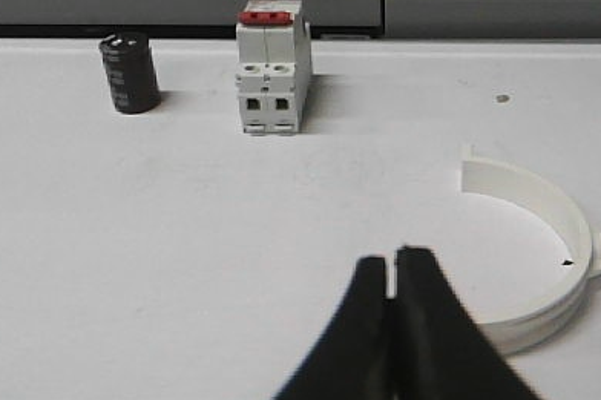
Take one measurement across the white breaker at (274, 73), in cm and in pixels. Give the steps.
Physical size: about 8.2 cm
Opposite edges: (274, 0), (274, 132)
Apparent size = 132 - 0 = 132 px
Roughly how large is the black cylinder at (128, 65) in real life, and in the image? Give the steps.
Physical size: about 5.1 cm
Opposite edges: (121, 33), (140, 111)
Apparent size = sqrt((140 - 121)^2 + (111 - 33)^2) = 80 px
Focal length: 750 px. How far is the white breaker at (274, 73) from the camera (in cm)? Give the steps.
Depth = focal length * physical size / apparent size = 750 * 8.2 / 132 = 46.6 cm
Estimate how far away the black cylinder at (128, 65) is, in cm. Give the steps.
Depth = focal length * physical size / apparent size = 750 * 5.1 / 80 = 47.8 cm
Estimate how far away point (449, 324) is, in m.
0.090
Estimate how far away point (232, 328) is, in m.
0.336
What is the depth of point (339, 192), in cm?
42.0
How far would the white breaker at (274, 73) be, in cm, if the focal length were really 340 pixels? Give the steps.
Depth = focal length * physical size / apparent size = 340 * 8.2 / 132 = 21.1 cm
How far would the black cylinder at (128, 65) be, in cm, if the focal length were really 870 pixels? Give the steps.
Depth = focal length * physical size / apparent size = 870 * 5.1 / 80 = 55.5 cm
